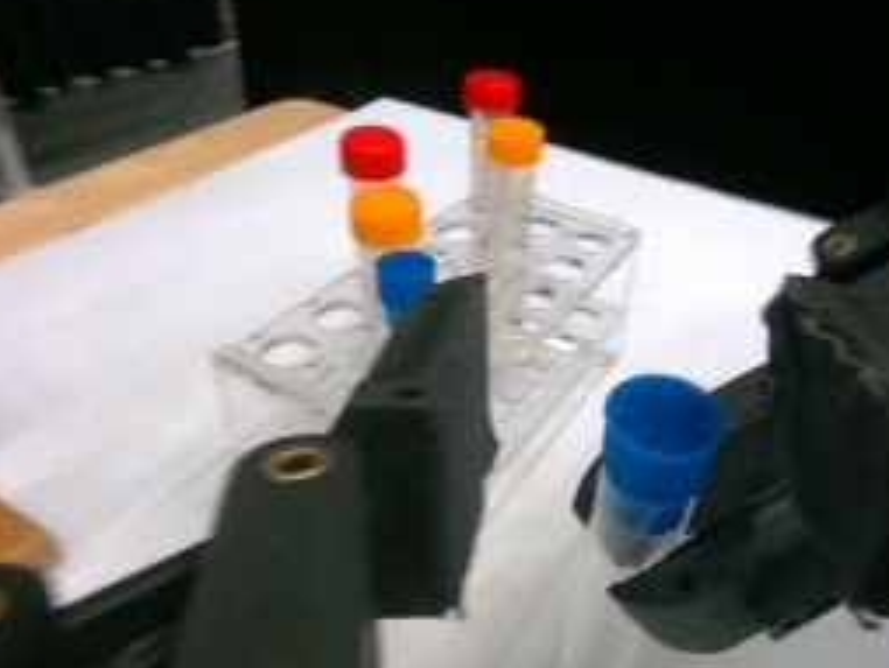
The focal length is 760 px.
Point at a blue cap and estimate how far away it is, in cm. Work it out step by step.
Location: (663, 417)
Edge pixels: (661, 505), (668, 379)
Span in the image = √((668 − 661)² + (505 − 379)²) = 126 px
True span ≈ 1.8 cm
Depth = focal length × true span ÷ span in the image = 760 × 1.8 ÷ 126 = 10.9 cm
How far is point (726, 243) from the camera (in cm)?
47.0
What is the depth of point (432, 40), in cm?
132.5
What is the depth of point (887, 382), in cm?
7.5
